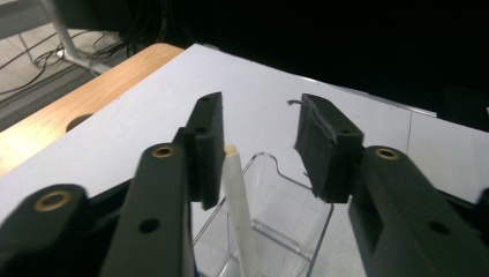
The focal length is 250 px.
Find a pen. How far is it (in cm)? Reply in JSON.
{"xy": [240, 212], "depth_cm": 14.5}
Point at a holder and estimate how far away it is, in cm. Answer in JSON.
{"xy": [300, 230], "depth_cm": 24.3}
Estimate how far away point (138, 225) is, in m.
0.05
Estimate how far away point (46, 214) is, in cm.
5.5
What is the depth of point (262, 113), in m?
0.36
